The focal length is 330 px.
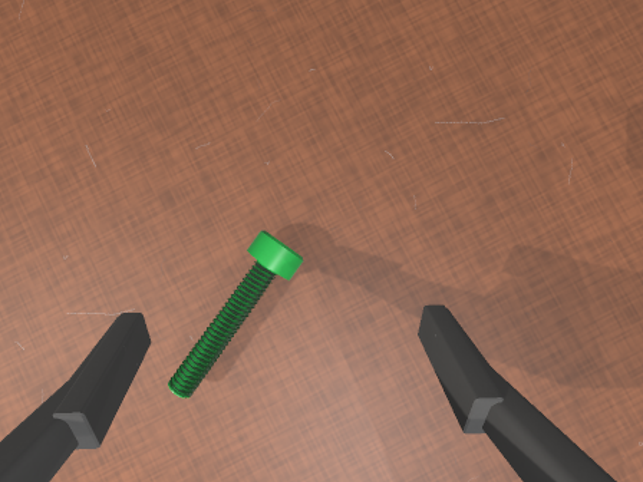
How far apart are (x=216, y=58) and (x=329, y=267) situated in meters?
0.154

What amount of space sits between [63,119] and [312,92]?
16.2 centimetres

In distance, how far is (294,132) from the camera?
0.703ft

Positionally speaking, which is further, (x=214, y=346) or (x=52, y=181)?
(x=52, y=181)

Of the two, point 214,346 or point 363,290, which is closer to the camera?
point 214,346

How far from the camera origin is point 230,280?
0.677 feet

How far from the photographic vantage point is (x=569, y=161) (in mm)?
218

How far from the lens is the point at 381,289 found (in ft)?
0.685

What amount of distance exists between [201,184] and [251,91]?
0.068m

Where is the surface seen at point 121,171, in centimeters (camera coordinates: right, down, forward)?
(-12.8, -4.4, 20.9)

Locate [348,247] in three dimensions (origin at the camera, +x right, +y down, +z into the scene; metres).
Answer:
(0.016, 0.004, 0.210)

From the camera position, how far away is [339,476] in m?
0.200

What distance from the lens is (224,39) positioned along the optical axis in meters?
0.217

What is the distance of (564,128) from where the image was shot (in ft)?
0.719

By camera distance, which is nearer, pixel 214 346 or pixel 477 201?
pixel 214 346

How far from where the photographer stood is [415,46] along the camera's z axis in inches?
8.68

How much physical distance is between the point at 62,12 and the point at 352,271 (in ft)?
0.836
